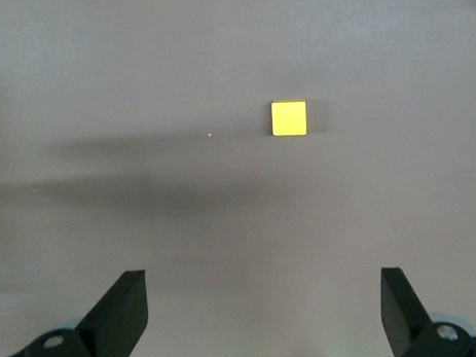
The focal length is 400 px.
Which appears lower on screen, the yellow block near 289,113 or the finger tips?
the finger tips
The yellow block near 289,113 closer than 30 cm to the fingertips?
no
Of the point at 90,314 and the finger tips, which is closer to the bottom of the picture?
the point at 90,314
